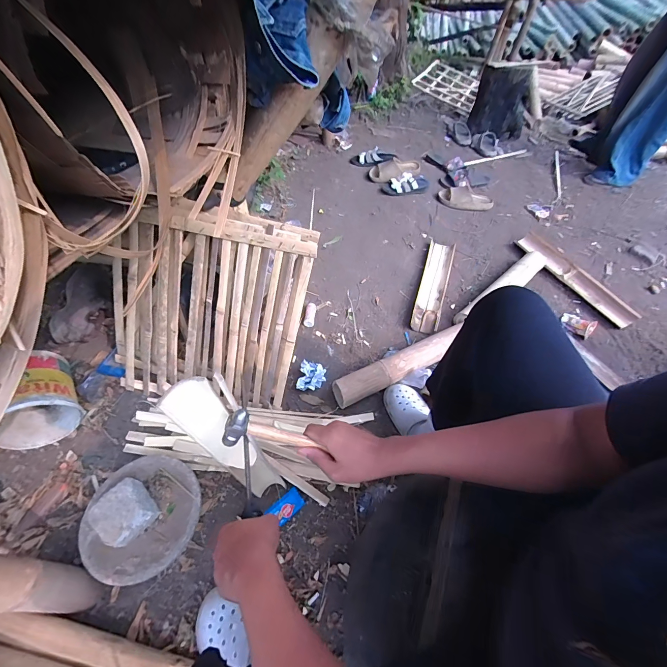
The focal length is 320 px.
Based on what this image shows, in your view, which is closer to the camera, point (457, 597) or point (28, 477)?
point (457, 597)

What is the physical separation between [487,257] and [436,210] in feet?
1.13

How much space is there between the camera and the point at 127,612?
67.5 cm

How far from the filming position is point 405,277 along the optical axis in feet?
4.15

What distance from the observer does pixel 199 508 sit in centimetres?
73.7

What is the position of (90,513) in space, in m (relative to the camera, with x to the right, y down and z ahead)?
(-0.515, 0.382, 0.674)

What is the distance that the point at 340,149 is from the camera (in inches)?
68.47

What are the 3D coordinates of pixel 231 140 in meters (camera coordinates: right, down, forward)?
(-0.165, -0.313, 0.516)

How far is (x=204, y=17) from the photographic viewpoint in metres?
0.47

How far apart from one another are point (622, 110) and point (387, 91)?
1.24 m

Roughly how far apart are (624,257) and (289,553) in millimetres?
1715

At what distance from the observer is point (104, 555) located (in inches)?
26.71

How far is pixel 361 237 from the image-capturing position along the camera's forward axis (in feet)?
4.51

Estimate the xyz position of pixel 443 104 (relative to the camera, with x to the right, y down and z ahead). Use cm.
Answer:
(73.1, -152.4, 212.1)

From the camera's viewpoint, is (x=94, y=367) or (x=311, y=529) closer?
(x=311, y=529)

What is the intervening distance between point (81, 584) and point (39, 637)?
0.08m

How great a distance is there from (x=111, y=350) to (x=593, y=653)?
3.850 feet

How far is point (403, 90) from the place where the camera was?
79.27 inches

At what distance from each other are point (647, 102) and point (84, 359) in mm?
2519

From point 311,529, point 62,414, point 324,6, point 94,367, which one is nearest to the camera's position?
point 324,6

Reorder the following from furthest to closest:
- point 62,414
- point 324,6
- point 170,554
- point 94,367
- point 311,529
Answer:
point 94,367
point 62,414
point 311,529
point 170,554
point 324,6

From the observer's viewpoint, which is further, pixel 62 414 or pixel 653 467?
pixel 62 414

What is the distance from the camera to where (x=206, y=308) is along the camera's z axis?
33.04 inches
